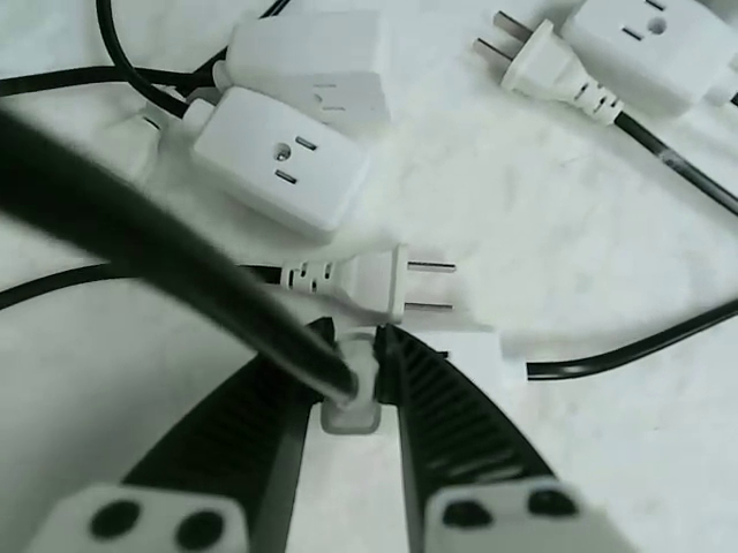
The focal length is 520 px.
From the viewpoint of this photo, the point at 231,164 is 154mm away.
The camera is separated from the point at 290,86 by 156mm.
The point at 386,294 and the point at 290,86 are 68mm apart.
From the viewpoint of this photo, the point at 386,294 is 159mm away.
In camera coordinates, the point at 529,29 has a depth of 177mm.
The vector from the point at 529,29 to the point at 102,119 has a length of 147mm.
The point at 37,346 appears at a camera distance of 161mm.
The z-distance from the camera to the point at 102,119 is 178mm.
